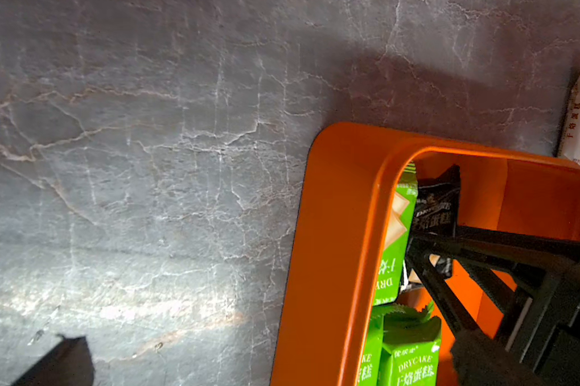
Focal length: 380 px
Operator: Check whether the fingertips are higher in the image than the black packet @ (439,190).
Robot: no
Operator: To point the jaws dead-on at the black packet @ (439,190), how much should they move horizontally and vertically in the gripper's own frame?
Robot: right by 96 millimetres; down by 39 millimetres
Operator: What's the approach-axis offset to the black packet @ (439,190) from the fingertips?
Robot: approximately 124 millimetres
